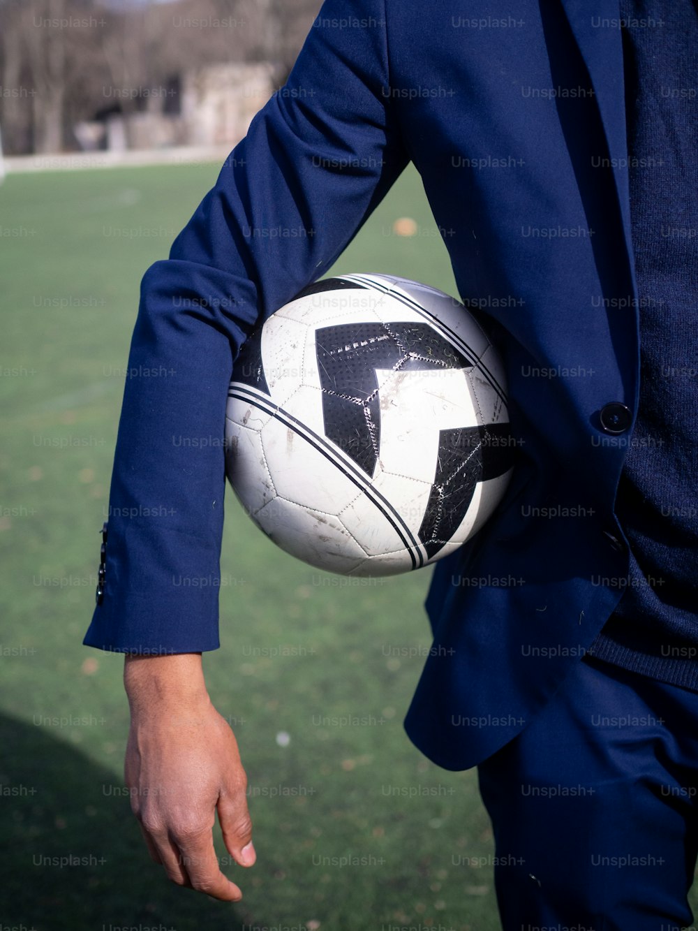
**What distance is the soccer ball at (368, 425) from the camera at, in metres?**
around 0.975 m

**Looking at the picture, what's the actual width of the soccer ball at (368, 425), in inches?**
around 8.6 in

